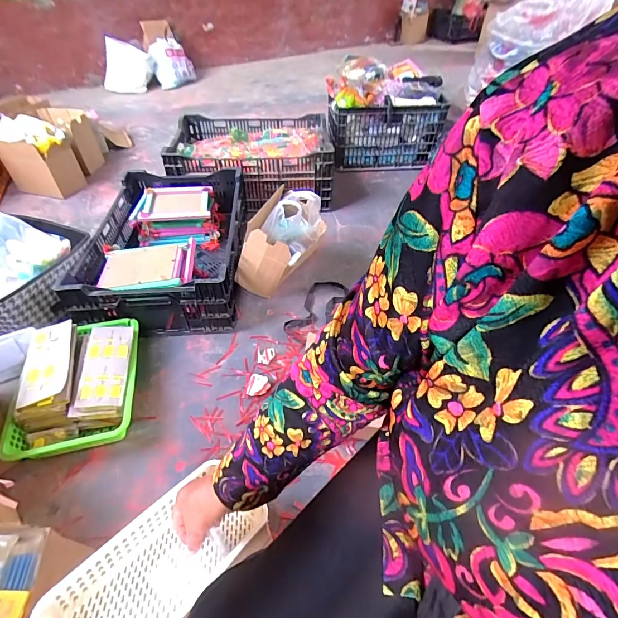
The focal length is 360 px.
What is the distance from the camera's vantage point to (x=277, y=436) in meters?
0.39

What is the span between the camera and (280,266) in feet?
3.29

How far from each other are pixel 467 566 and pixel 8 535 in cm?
59.3

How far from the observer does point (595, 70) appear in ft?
0.43

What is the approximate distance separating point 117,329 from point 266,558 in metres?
0.75

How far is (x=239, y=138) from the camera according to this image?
4.975 feet

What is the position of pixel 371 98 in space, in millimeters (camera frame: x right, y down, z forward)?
(263, -890, 1533)

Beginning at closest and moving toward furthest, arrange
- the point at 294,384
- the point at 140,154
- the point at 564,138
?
the point at 564,138
the point at 294,384
the point at 140,154

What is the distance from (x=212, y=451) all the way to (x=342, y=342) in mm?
583

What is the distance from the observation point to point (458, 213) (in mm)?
170

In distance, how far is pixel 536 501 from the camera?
159mm

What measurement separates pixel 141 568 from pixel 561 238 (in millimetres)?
598

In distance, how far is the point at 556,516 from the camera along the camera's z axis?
6.04 inches

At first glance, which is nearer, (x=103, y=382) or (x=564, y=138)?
(x=564, y=138)

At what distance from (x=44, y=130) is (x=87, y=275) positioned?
88.6cm

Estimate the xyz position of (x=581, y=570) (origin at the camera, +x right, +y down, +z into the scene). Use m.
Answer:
(0.112, 0.107, 0.149)

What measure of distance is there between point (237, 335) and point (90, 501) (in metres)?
0.47

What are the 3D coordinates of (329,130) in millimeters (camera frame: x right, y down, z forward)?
(98, -837, 1699)

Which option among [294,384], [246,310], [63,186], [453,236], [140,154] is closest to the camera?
[453,236]

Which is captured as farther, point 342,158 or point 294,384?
point 342,158

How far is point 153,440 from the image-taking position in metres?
0.78

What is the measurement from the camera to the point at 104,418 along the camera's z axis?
77.1 centimetres
